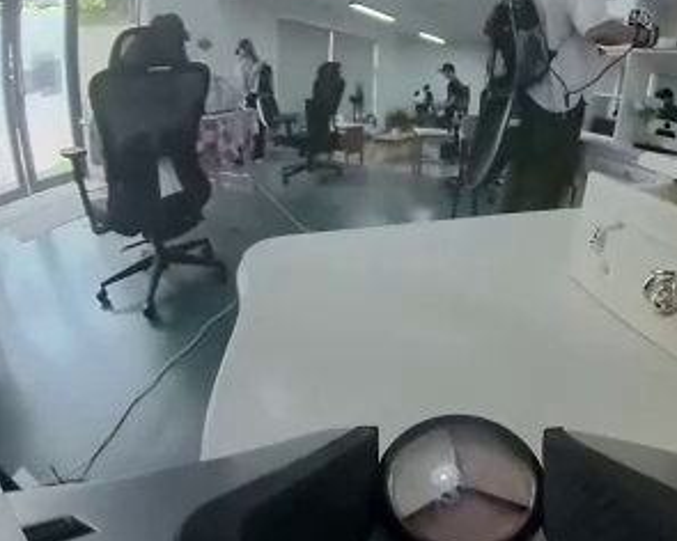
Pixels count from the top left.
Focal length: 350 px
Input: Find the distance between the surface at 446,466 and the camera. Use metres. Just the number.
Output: 0.088
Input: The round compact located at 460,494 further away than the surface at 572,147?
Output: no
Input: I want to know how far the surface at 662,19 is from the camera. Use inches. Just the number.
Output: 37.0
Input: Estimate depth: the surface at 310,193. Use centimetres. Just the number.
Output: 319.5
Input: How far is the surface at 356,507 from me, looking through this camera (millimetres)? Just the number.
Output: 88
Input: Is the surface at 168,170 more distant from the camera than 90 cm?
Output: yes
